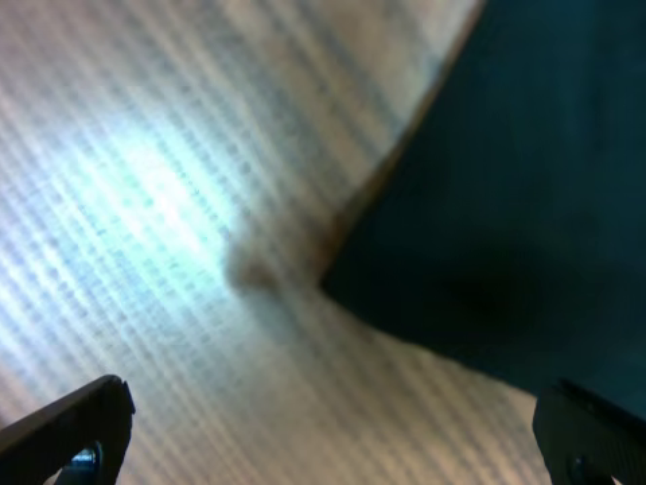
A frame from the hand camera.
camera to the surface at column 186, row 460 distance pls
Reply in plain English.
That's 154 millimeters.
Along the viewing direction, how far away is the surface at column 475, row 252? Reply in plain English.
Estimated at 116 millimeters.
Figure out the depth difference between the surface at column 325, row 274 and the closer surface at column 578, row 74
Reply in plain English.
The surface at column 325, row 274 is 24 millimeters farther back.
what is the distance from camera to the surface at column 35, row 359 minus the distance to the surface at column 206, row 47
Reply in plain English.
Depth difference is 39 millimeters.
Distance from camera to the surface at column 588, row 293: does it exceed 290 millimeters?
Nope
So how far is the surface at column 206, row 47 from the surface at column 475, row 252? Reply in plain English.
Around 87 millimeters.
